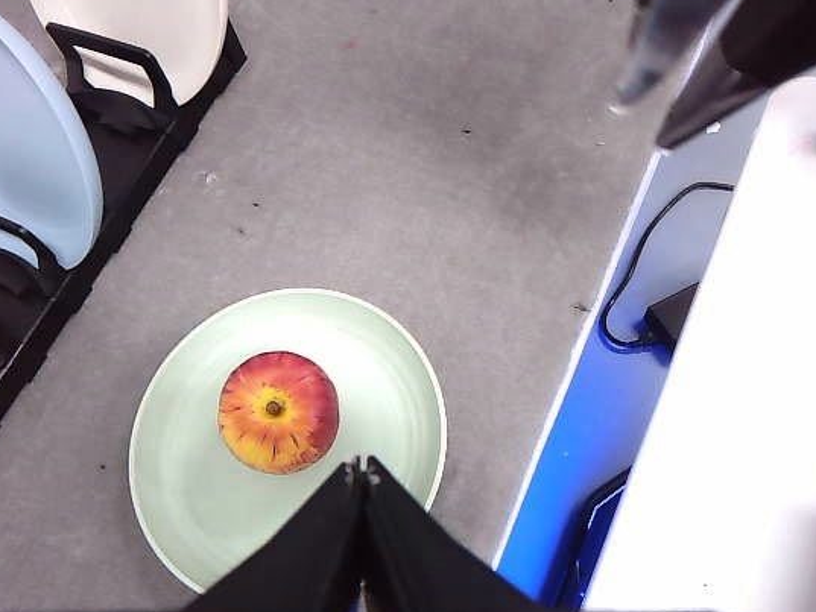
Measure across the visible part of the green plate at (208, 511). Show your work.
Actual span ≈ 20.1 cm
Opposite edges: (130, 479), (431, 369)
Span in pixels = sqrt((431 - 130)^2 + (479 - 369)^2) = 320 px
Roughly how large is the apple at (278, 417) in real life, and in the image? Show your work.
Actual span ≈ 7.3 cm
Opposite edges: (278, 351), (278, 473)
Span in pixels = 473 - 351 = 122 px
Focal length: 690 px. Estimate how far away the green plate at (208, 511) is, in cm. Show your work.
Depth = focal length * actual span / span in pixels = 690 * 20.1 / 320 = 43.3 cm
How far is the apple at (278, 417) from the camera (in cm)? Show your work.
Depth = focal length * actual span / span in pixels = 690 * 7.3 / 122 = 41.3 cm
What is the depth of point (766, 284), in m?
0.422
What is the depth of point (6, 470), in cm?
48.2
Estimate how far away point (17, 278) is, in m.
0.519
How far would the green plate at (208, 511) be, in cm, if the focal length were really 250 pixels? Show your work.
Depth = focal length * actual span / span in pixels = 250 * 20.1 / 320 = 15.7 cm
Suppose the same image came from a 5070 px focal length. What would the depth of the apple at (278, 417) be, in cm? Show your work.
Depth = focal length * actual span / span in pixels = 5070 * 7.3 / 122 = 303.4 cm
